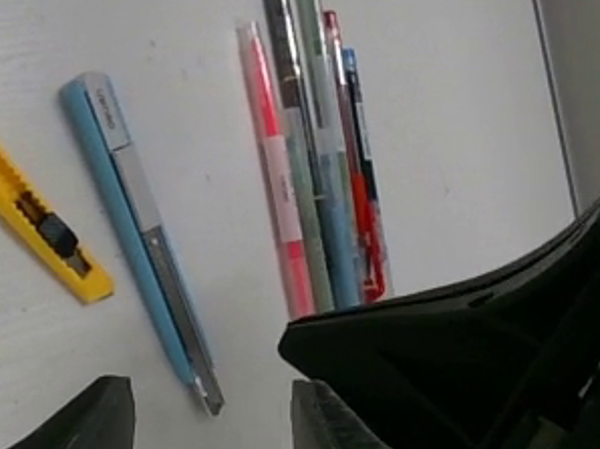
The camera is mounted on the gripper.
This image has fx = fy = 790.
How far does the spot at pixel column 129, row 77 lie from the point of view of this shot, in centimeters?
The depth is 31.6 centimeters.

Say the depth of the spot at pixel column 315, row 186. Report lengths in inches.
Estimated at 15.2 inches.

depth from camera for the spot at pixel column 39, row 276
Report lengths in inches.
It's about 10.7 inches away.

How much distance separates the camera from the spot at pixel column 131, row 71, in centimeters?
Depth: 31.7 centimeters.

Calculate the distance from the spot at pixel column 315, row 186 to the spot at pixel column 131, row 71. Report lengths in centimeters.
My estimate is 11.0 centimeters.

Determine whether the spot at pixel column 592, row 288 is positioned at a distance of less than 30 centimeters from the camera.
yes

